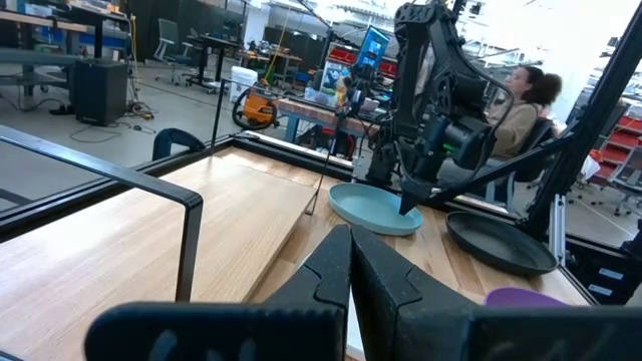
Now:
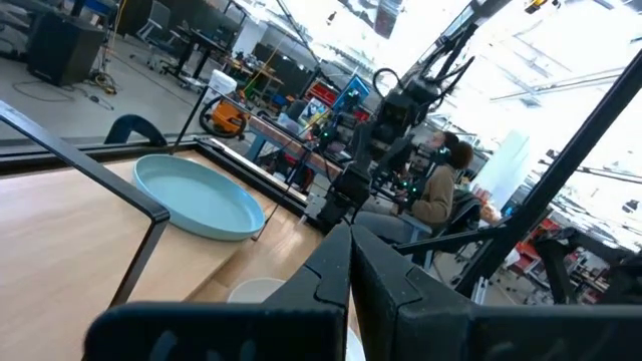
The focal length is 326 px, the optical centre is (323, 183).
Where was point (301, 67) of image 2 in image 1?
[314, 37]
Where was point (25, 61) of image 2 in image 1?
[73, 112]
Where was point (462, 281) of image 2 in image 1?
[535, 206]
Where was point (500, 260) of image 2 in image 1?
[573, 175]
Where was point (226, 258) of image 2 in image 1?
[285, 236]
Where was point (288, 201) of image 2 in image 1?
[332, 169]
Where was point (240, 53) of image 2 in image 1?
[252, 43]
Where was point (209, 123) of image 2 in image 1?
[242, 120]
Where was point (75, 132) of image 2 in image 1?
[131, 162]
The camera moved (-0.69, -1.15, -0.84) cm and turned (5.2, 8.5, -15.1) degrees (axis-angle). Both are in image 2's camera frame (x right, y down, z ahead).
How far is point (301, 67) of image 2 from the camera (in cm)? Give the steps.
In image 1: (314, 37)
Lens distortion: small
Corrected for the turn = (314, 37) rotated by (-5.2, -8.5, 15.1) degrees = (301, 66)
Parallax in y = 66 - 67 = -1 px, too small to triangulate
Depth ≈ 507.6 cm
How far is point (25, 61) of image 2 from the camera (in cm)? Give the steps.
In image 1: (73, 112)
Lens distortion: small
Corrected for the turn = (73, 112) rotated by (-5.2, -8.5, 15.1) degrees = (23, 59)
Parallax in x = 23 - 25 = -2 px, too small to triangulate
Depth ≈ 293.3 cm
